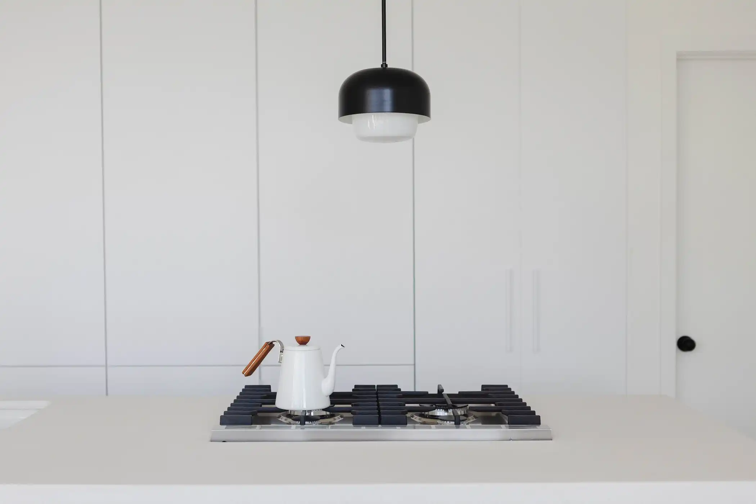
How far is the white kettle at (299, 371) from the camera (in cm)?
163.1
